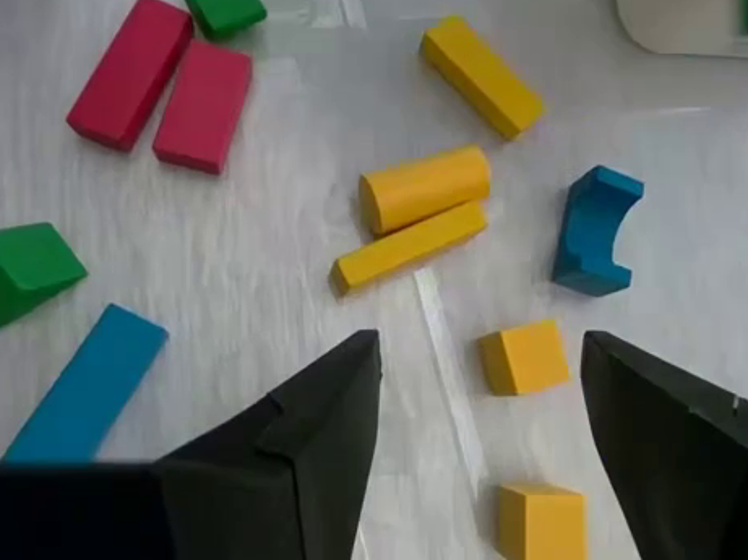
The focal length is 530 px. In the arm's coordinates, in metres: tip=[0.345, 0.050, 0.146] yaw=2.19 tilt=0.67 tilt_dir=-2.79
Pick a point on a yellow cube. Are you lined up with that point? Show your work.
Yellow cube: pixel (524, 357)
Where the gripper would land if it went straight down: (379, 394)
Error right in the image ≈ 0.062 m
Error up in the image ≈ 0.016 m
Image right, in the arm's axes = (cos(yaw), sin(yaw)) = (cos(2.19), sin(2.19)) = (-0.580, 0.814)
Image up, in the arm's axes = (-sin(yaw), cos(yaw)) = (-0.814, -0.580)
Move = error right × image right + error up × image up = 0.062 × (-0.580, 0.814) + 0.016 × (-0.814, -0.580) = (-0.049, 0.041) m
Target = tip + move = (0.345, 0.050) + (-0.049, 0.041) = (0.296, 0.091) m
Distance to move = √((-0.049)² + 0.041²) = 0.064 m
Lined up (within 0.02 m)? 0.064 ≥ 0.02, so no
